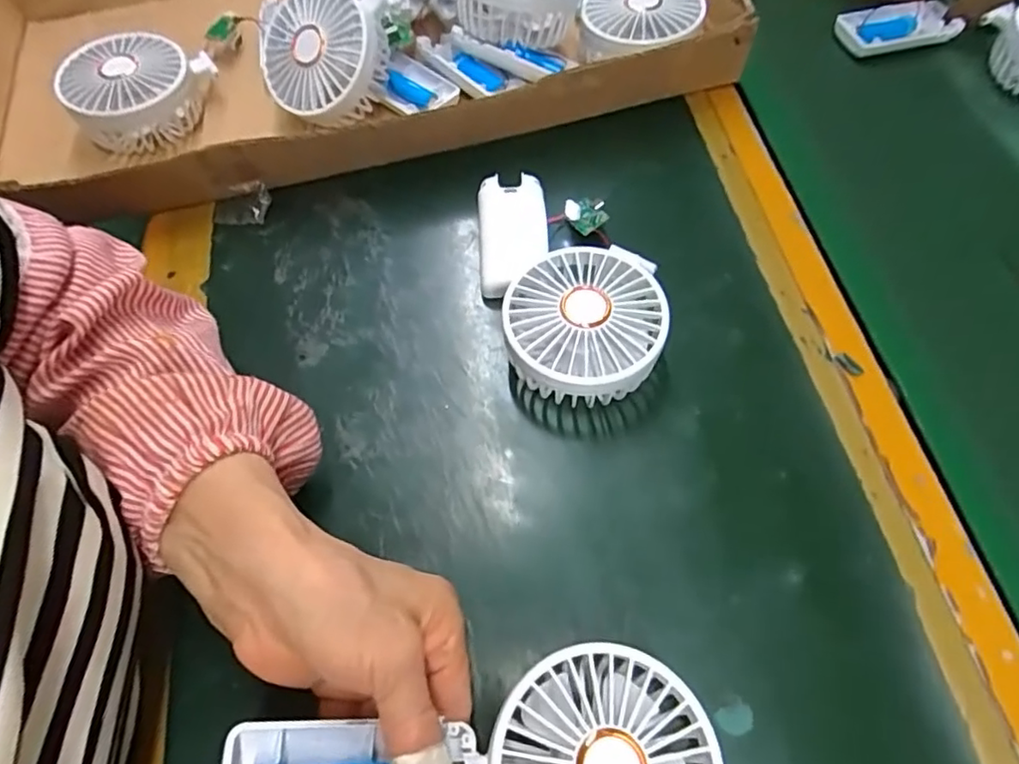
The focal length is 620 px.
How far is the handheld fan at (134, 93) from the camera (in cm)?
44.3
